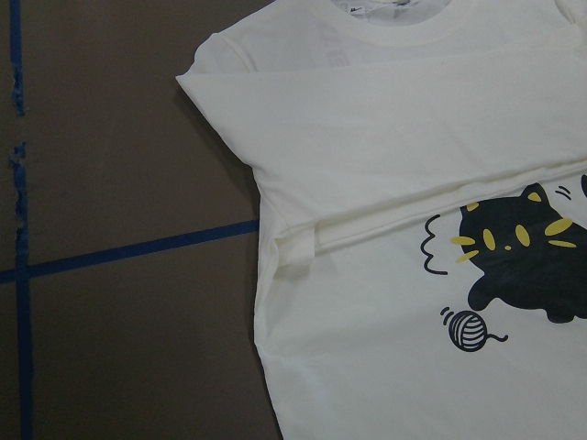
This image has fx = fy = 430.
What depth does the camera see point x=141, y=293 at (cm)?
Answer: 31.8 centimetres.
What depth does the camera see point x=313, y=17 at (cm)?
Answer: 40.8 centimetres.
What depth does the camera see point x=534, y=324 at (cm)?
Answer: 32.7 centimetres.
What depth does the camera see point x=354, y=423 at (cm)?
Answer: 29.5 centimetres.
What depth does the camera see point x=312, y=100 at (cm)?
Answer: 37.1 centimetres.
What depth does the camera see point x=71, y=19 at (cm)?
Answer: 39.8 centimetres.
